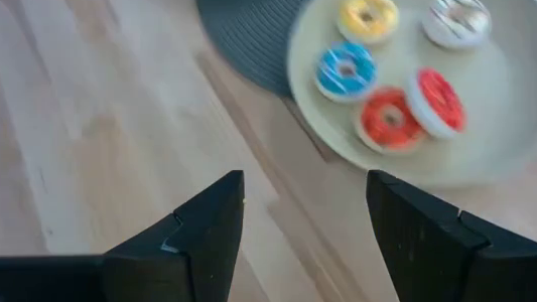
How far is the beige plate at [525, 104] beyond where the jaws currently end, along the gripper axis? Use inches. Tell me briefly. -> Estimated 5.3 in.
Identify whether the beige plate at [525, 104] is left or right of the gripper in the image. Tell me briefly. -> Right, judging by the image.
